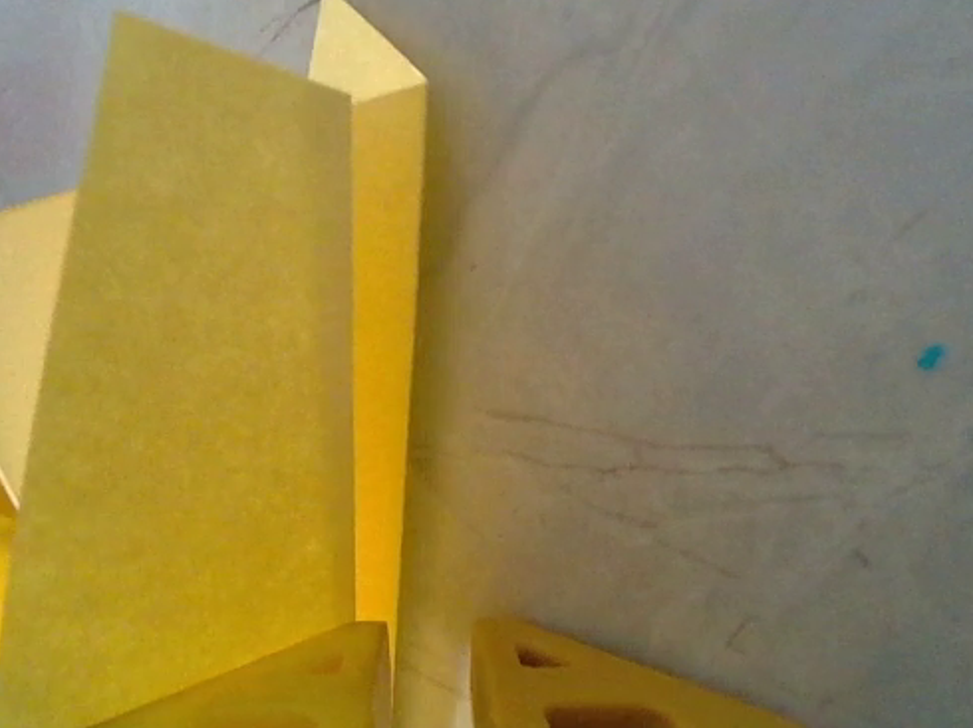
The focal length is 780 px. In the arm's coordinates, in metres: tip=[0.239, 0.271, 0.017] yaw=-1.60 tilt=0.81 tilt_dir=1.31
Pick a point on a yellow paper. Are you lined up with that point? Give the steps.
Yellow paper: at (183, 544)
Where the gripper would land if lowered vertically: (466, 638)
Offset right in the image ≈ -0.003 m
Offset up in the image ≈ 0.026 m
Image right, in the arm's axes = (cos(yaw), sin(yaw)) = (cos(-1.60), sin(-1.60)) = (-0.029, -1.000)
Image up, in the arm's axes = (-sin(yaw), cos(yaw)) = (1.000, -0.029)
Move = offset right × image right + offset up × image up = -0.003 × (-0.029, -1.000) + 0.026 × (1.000, -0.029) = (0.026, 0.002) m
Goal = tip + move = (0.239, 0.271) + (0.026, 0.002) = (0.265, 0.273) m
Length of the move = √(0.026² + 0.002²) = 0.026 m
Lined up (within 0.02 m)? 0.026 ≥ 0.02, so no
